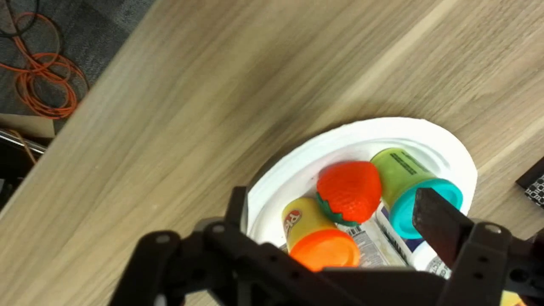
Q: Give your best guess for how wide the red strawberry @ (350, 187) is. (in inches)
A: 1.8 inches
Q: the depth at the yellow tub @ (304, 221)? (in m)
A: 0.226 meters
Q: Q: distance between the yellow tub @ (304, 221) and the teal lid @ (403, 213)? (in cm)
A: 6.9 centimeters
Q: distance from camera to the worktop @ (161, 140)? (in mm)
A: 203 millimeters
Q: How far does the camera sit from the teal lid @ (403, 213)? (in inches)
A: 8.4 inches
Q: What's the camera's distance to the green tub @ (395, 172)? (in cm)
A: 22.2 centimeters
